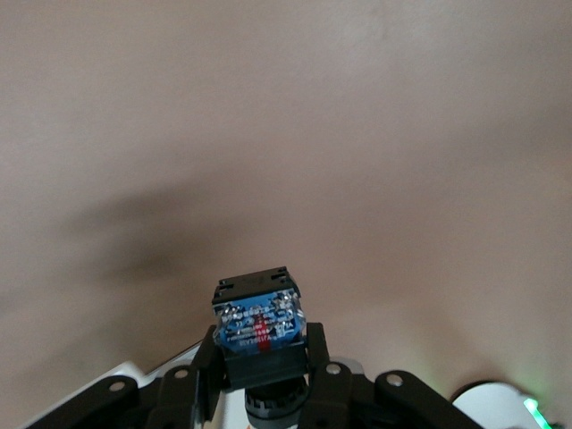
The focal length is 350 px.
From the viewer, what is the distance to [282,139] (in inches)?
18.63

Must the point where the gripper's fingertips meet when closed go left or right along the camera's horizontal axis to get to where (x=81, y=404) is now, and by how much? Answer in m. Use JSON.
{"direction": "left", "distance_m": 0.049}

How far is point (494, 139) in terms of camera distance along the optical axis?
48.9cm

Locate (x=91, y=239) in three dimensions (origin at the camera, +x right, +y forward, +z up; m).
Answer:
(-0.288, 0.504, -0.034)

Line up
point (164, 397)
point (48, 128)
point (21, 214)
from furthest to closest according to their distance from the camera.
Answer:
point (21, 214)
point (48, 128)
point (164, 397)

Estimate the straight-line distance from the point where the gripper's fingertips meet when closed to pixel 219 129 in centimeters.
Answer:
35.7

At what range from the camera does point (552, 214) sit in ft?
1.755

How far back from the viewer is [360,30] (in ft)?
1.419

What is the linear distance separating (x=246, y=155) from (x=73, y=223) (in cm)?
26.9

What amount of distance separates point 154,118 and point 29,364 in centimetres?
46.2

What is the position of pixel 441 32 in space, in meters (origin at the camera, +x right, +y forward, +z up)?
(0.195, 0.438, 0.234)

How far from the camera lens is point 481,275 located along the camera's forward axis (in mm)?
566

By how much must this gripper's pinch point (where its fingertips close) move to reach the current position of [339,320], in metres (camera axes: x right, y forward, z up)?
(0.096, 0.414, -0.115)

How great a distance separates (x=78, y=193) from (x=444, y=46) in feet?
1.746

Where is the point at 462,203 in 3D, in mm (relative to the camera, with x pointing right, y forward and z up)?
(263, 520, 19)

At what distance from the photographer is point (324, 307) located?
1.864 ft

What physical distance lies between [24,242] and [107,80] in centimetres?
27.0

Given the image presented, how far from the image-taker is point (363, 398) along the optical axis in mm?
108

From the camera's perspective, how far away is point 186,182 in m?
0.485

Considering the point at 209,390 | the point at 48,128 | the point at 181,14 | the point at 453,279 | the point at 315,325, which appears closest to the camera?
the point at 209,390

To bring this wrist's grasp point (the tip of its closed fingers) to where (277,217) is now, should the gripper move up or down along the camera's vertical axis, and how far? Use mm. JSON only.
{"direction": "up", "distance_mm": 57}

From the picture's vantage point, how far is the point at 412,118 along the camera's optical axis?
1.552ft

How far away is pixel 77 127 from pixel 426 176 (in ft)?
1.592

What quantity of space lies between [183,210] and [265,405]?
38.9 cm

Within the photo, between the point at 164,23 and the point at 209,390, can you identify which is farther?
the point at 164,23

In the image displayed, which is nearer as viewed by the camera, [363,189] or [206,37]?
[206,37]
